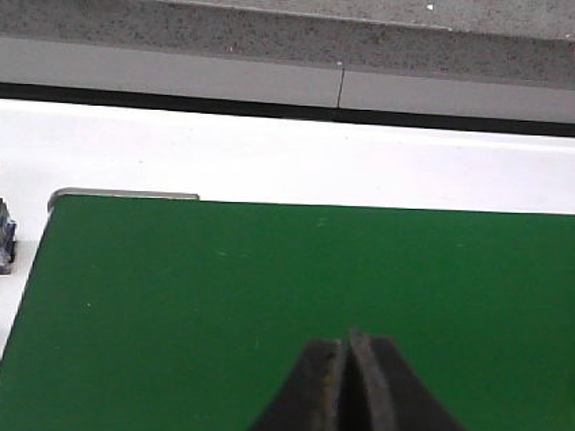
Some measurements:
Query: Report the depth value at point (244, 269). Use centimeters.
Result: about 34.7 cm
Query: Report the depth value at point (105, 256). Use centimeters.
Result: about 34.7 cm
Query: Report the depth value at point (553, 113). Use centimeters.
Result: about 56.9 cm
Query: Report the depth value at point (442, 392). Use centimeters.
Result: about 30.1 cm
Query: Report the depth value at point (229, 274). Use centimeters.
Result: about 34.4 cm
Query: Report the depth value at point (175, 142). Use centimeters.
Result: about 52.5 cm
